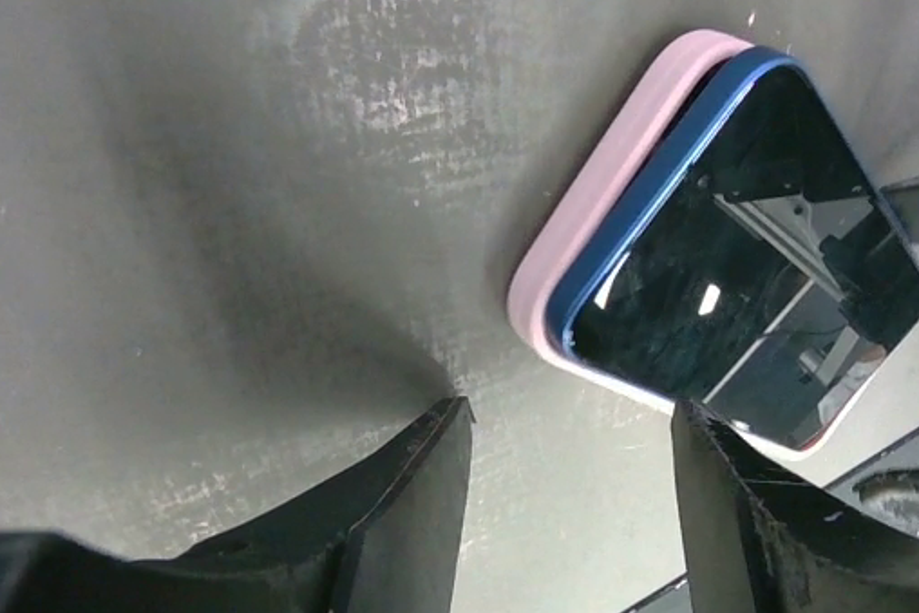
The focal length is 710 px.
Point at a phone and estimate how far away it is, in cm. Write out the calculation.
Location: (746, 282)
Endpoints: (660, 398), (851, 150)
Span in pixels = √((851 − 660)² + (398 − 150)²) = 313 px
Physical span ≈ 7.0 cm
Depth = focal length × physical span / span in pixels = 710 × 7.0 / 313 = 15.9 cm
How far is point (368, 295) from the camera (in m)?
0.127
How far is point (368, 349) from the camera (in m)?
0.132
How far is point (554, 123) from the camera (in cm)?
13.3
